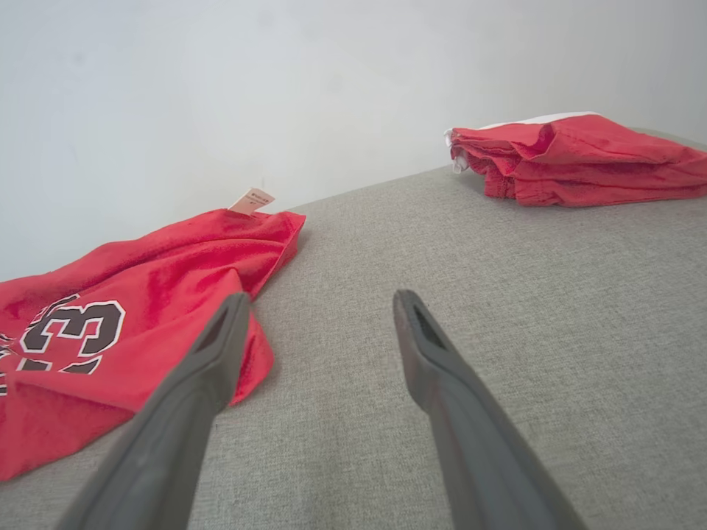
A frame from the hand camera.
- the spot at (320,262) camera distance (meters): 0.30
- the spot at (310,344) camera depth (meters): 0.22
- depth gap the spot at (170,68) vs the spot at (271,408) (meters): 0.33
- camera-to-spot at (371,329) distance (meters): 0.22
- distance the spot at (320,262) to the spot at (113,164) (meters): 0.48
- the spot at (113,164) camera range (meters): 0.57
